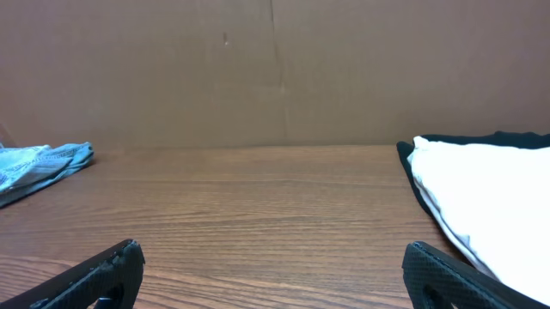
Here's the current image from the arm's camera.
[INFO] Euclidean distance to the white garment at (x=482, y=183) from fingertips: 40.4 centimetres
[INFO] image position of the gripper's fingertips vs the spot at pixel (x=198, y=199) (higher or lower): lower
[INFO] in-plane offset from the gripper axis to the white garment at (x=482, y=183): right: 28.6 centimetres, down: 12.3 centimetres
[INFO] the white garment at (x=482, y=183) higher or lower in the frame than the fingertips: higher
